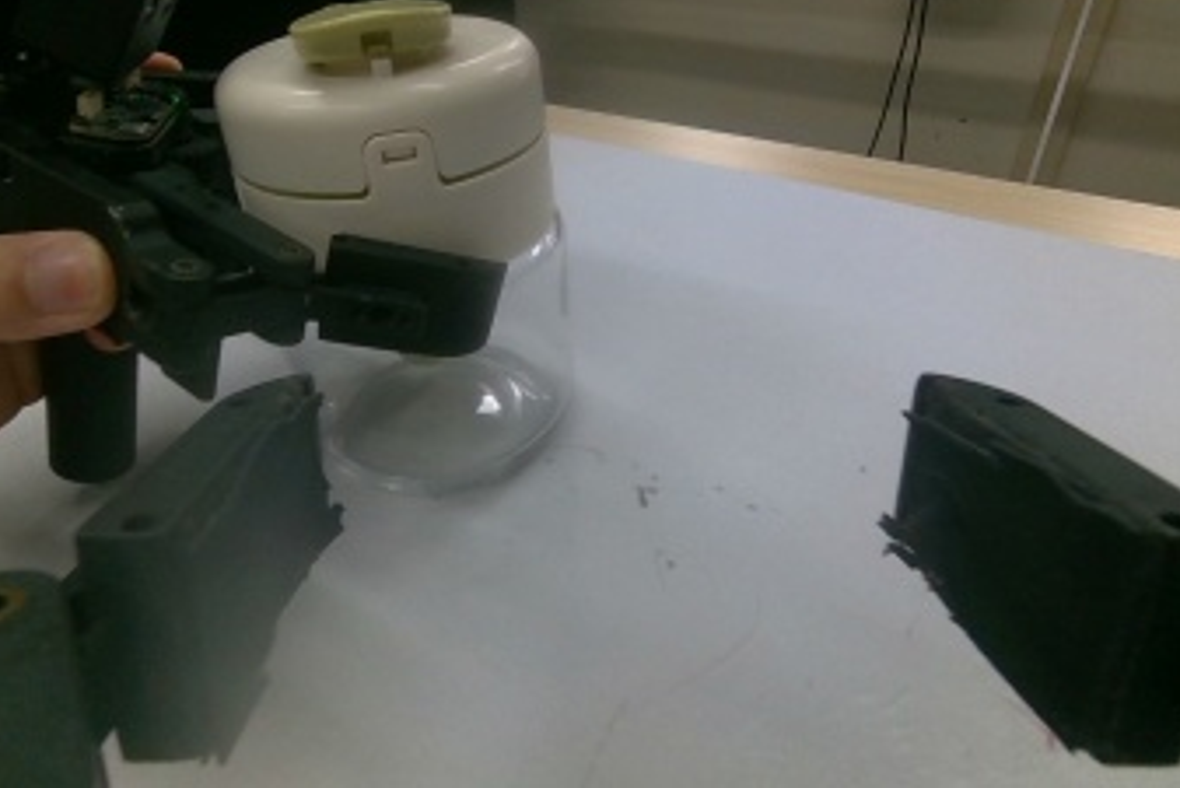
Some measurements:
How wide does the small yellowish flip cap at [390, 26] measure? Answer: Roughly 1.2 cm.
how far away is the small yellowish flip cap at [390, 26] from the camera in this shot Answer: Roughly 15.4 cm.
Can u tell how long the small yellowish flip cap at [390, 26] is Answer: around 3.1 cm
